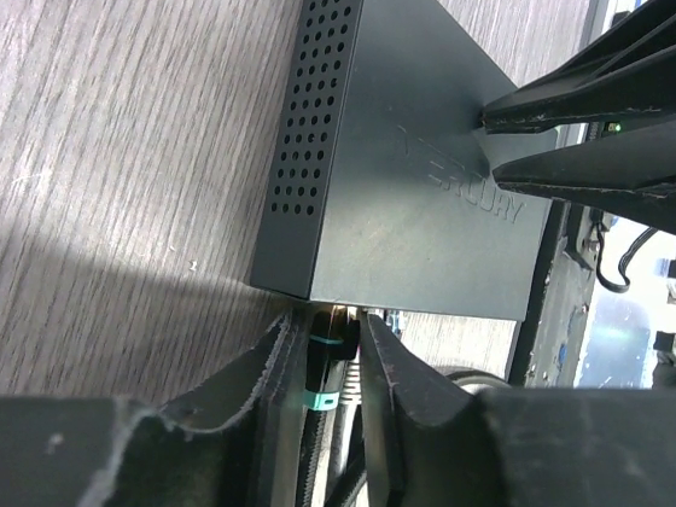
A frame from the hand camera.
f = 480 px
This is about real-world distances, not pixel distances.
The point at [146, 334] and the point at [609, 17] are 16.0 in apart.
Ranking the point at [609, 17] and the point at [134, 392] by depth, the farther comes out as the point at [609, 17].
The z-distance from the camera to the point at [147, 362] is 4.7 in.
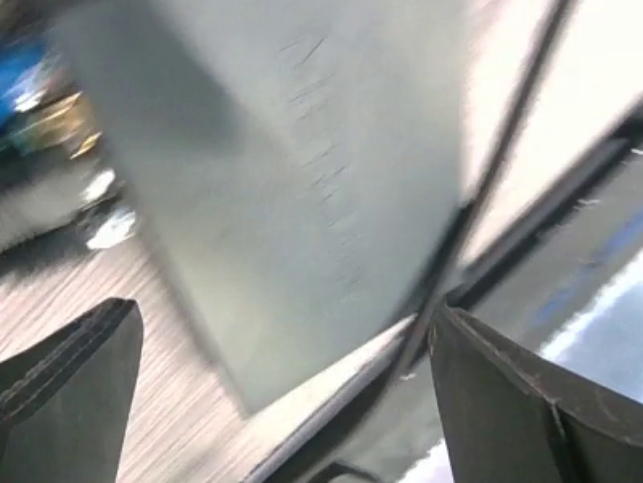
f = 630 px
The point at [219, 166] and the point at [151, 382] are 4.1 in apart.
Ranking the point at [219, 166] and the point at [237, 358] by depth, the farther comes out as the point at [237, 358].
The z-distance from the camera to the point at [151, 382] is 8.9 in.
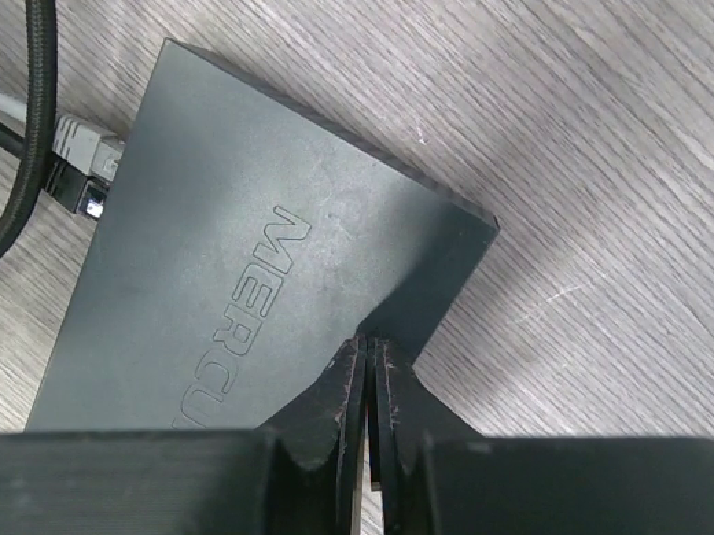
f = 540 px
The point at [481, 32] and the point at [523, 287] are 2.9 in apart.
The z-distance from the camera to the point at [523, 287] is 6.5 in.
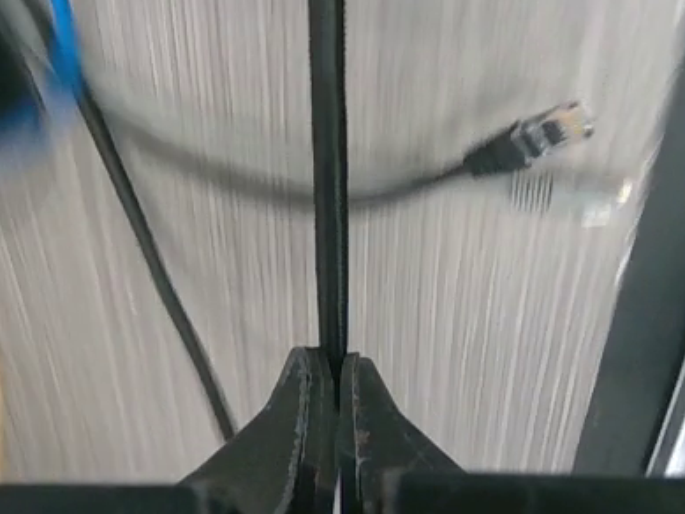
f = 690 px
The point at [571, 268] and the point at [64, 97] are 8.4 in apart.
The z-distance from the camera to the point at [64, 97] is 11.1 in.
